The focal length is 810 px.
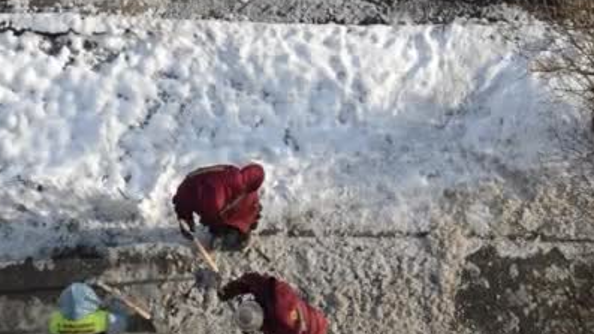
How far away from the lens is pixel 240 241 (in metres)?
6.57

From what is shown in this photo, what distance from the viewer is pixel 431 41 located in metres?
7.12

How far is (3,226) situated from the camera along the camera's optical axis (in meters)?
6.73

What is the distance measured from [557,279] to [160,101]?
11.8 ft

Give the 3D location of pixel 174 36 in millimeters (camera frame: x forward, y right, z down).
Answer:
(7214, -1073, -1143)

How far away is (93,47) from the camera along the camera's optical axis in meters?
7.23

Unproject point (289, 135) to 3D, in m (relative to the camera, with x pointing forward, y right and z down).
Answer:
(6.91, -0.06, -0.27)

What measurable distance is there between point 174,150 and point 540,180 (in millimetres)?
3074

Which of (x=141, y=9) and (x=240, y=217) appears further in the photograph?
(x=141, y=9)

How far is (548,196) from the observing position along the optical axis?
6.66 m

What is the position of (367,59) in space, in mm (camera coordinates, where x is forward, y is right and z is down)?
(7059, 613, -940)

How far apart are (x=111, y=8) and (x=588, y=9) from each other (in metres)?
4.15

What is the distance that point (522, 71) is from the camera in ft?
22.8

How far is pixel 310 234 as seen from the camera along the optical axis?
6646 mm

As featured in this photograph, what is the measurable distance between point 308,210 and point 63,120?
2.19 m

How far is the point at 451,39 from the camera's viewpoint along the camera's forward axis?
712 centimetres

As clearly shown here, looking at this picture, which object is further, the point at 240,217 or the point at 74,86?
the point at 74,86

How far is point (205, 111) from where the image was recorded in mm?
6983

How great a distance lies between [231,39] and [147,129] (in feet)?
3.53

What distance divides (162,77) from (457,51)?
2576mm
